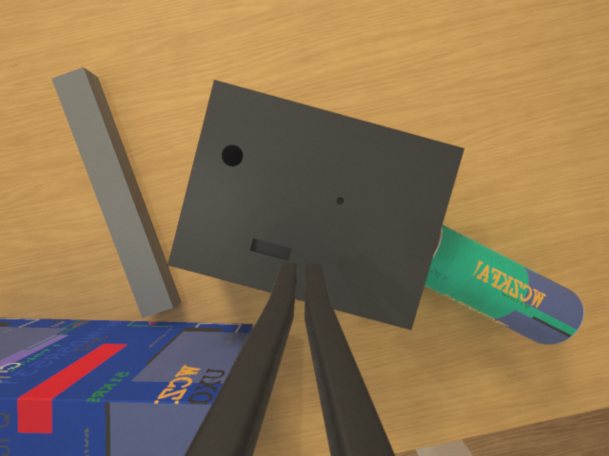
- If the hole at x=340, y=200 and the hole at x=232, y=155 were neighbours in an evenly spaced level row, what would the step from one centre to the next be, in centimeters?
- roughly 7.6 cm
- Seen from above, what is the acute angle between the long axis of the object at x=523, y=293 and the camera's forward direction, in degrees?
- roughly 64°
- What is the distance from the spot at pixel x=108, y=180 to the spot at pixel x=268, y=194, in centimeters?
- roughly 16.3 cm
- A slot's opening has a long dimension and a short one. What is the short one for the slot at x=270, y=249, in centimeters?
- roughly 0.8 cm
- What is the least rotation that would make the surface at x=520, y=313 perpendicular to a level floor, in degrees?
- roughly 64°
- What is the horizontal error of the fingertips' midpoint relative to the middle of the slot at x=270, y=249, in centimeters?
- roughly 2.1 cm
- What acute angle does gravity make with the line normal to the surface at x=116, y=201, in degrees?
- roughly 0°
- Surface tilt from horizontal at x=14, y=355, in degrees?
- roughly 90°
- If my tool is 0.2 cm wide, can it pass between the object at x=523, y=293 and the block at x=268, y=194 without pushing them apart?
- yes
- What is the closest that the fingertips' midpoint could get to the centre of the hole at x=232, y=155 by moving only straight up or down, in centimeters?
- roughly 7.8 cm
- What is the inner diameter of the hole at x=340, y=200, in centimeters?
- roughly 0.5 cm
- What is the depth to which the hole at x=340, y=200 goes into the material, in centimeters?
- roughly 0.5 cm
